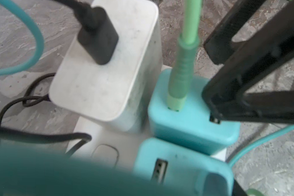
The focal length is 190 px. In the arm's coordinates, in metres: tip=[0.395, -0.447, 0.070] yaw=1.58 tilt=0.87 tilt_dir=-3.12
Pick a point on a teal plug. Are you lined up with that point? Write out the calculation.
Teal plug: pixel (185, 127)
Going straight down, the gripper lands at: (169, 180)
Error right in the picture ≈ 0.007 m
Error up in the picture ≈ 0.023 m
Picture right, in the arm's axes = (cos(yaw), sin(yaw)) = (cos(1.58), sin(1.58)) = (-0.009, 1.000)
Picture up, in the arm's axes = (-sin(yaw), cos(yaw)) = (-1.000, -0.009)
Move = error right * picture right + error up * picture up = 0.007 * (-0.009, 1.000) + 0.023 * (-1.000, -0.009) = (-0.023, 0.007) m
Target = tip + move = (0.395, -0.447) + (-0.023, 0.007) = (0.372, -0.440) m
Distance to move = sqrt((-0.023)^2 + 0.007^2) = 0.024 m
Lined up (within 0.02 m)? 0.024 >= 0.02, so no
